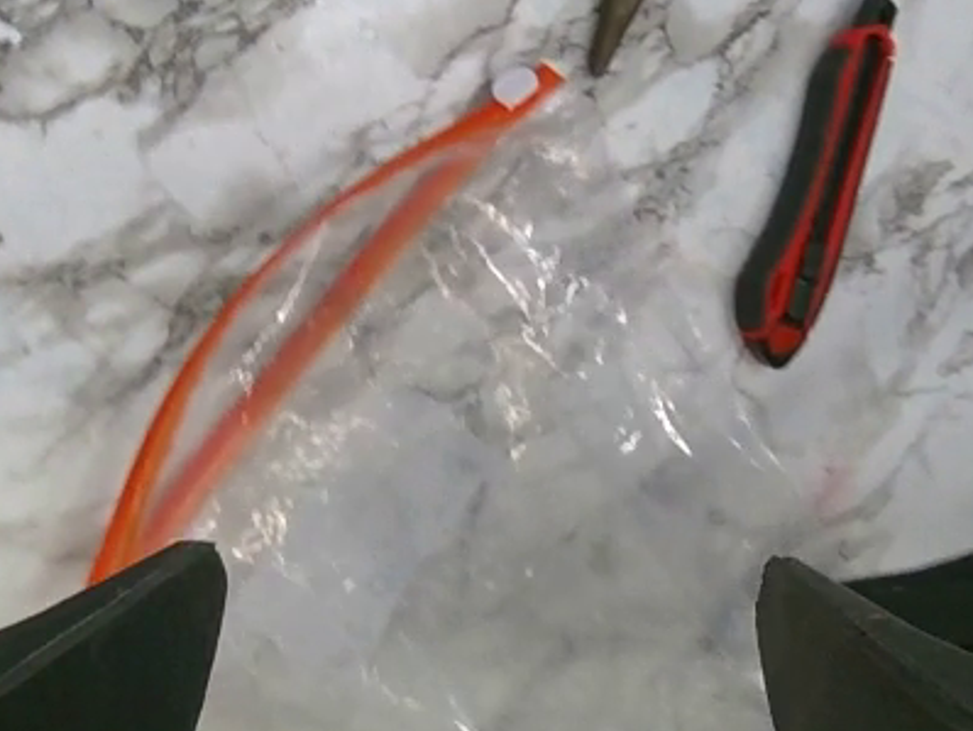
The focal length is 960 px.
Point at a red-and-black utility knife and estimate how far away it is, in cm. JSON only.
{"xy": [785, 279], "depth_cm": 39.7}
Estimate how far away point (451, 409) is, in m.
0.357
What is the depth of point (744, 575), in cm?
44.4
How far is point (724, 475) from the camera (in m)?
0.426
